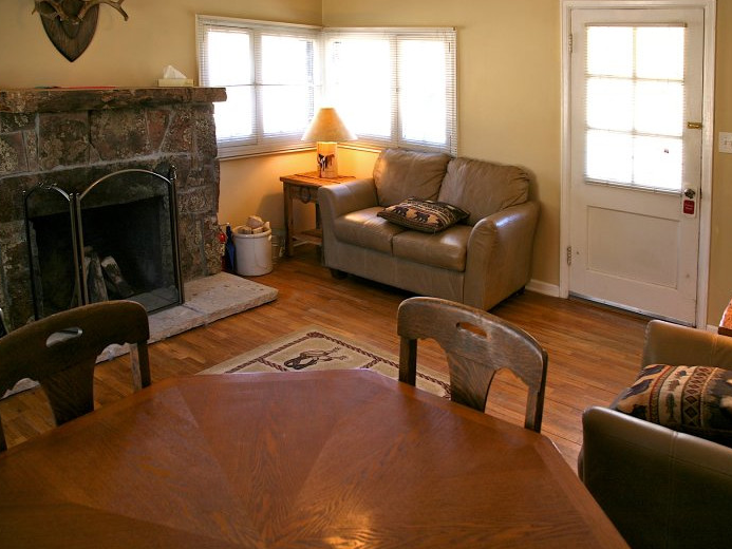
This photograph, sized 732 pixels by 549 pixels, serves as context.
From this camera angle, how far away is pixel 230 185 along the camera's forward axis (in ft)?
18.6

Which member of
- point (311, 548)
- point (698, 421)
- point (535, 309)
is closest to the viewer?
point (311, 548)

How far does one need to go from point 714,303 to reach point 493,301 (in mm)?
1235

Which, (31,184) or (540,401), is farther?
(31,184)

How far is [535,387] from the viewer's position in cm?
183

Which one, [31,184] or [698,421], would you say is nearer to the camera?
[698,421]

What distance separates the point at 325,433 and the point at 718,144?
3.28 meters

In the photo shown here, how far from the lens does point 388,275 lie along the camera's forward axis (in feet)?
16.6

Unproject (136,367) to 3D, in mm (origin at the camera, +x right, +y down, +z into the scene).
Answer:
(-635, 259, 2103)

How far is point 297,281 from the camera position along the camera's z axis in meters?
5.49

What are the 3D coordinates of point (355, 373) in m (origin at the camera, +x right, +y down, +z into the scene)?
(-0.03, 0.27, 2.06)

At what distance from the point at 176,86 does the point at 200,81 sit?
0.44m

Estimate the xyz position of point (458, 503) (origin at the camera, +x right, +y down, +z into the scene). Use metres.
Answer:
(0.18, 0.45, 1.49)

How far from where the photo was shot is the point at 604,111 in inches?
180

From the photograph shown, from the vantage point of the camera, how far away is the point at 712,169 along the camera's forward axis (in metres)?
4.17

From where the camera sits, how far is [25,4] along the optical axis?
4260mm

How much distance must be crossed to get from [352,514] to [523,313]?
351cm

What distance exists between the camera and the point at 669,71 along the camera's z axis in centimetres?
425

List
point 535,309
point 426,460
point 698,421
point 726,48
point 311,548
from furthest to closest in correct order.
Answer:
point 535,309 → point 726,48 → point 698,421 → point 426,460 → point 311,548

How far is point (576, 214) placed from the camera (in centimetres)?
488

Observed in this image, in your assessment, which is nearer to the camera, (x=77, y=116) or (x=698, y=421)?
(x=698, y=421)

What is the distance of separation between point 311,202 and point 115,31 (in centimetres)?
184

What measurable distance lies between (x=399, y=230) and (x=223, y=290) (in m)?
1.22
